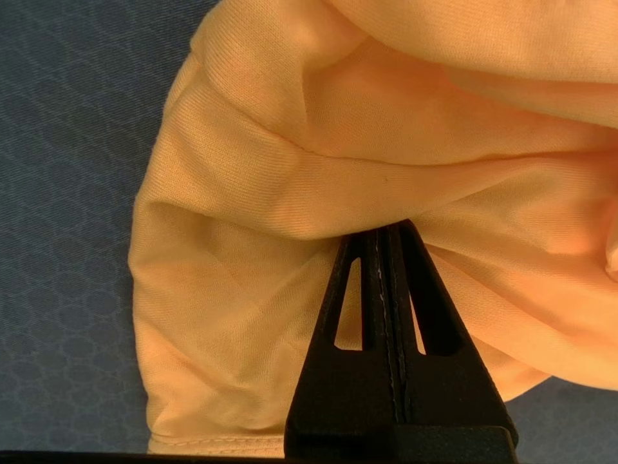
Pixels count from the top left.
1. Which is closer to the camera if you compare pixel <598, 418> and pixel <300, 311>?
pixel <300, 311>
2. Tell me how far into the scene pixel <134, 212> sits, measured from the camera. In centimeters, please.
10.5 centimeters
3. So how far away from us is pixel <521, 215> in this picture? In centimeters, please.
11.1 centimeters
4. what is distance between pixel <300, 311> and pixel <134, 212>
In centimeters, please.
5.2 centimeters
